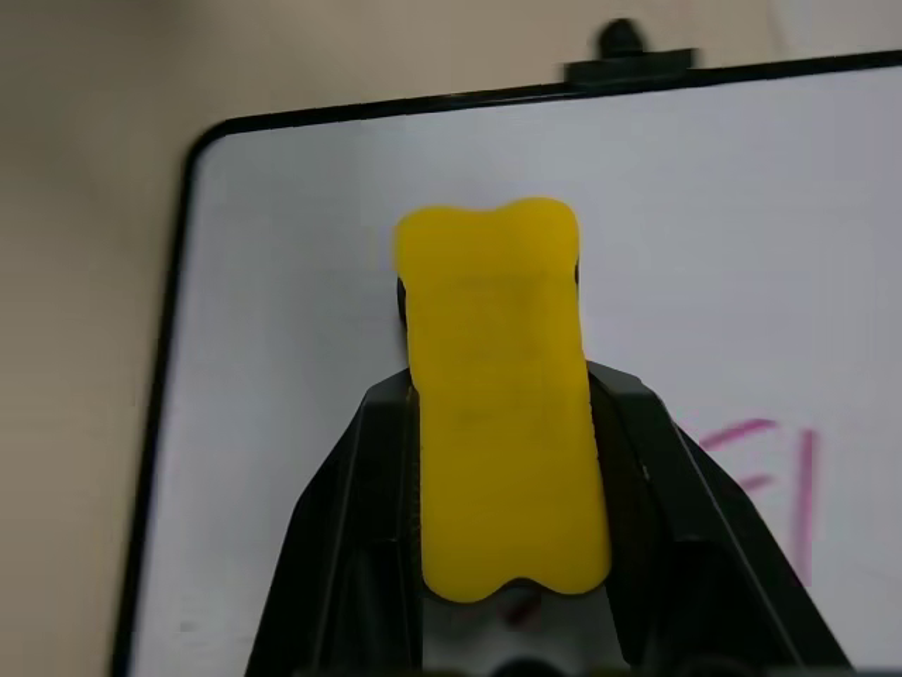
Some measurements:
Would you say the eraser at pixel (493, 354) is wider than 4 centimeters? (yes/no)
no

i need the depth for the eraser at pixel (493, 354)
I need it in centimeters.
Close to 9.0 centimeters.

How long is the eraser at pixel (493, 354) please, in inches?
I make the eraser at pixel (493, 354) about 2.4 inches.

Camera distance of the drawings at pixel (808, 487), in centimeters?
The depth is 9.7 centimeters.

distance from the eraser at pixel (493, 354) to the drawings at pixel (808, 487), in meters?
Just about 0.062 meters.

